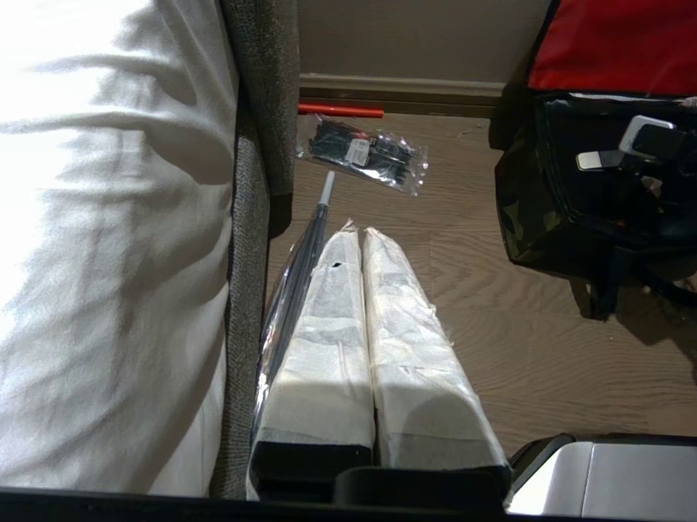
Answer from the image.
Between point (276, 78) and point (392, 69), the greater distance from the camera belongs to point (392, 69).
The distance between the lens and point (8, 71) is 7.3 inches.
The distance between the lens and point (113, 28) is 8.4 inches.
